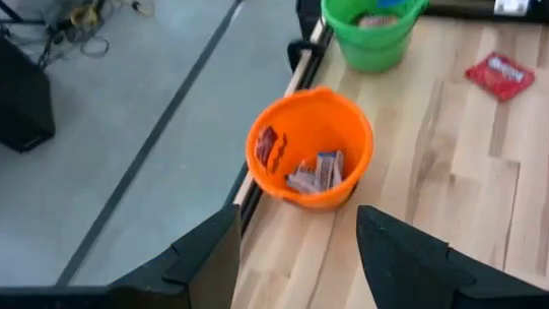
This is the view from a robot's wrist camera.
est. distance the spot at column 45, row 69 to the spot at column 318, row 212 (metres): 2.72
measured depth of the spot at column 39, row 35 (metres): 2.64
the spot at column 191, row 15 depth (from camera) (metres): 2.30
